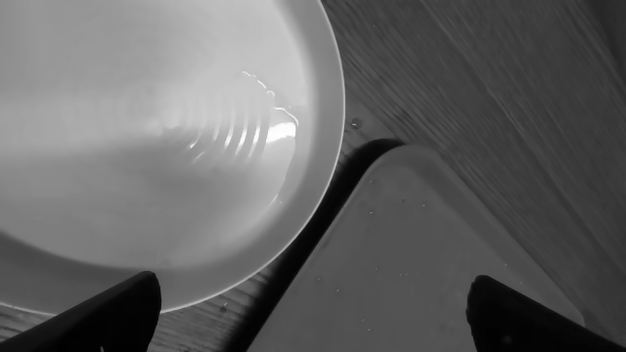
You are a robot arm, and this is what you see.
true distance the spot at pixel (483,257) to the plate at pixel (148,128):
29.7 cm
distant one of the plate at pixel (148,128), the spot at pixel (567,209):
The spot at pixel (567,209)
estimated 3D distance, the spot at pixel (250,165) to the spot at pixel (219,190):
2.2 cm
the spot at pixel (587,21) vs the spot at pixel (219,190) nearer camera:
The spot at pixel (219,190)
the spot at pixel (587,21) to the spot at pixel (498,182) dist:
20.0 cm
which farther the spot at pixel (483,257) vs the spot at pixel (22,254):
The spot at pixel (483,257)
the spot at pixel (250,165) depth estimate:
18.1 cm
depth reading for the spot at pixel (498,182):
29.6 cm
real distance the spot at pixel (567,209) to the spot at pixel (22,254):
47.8 cm
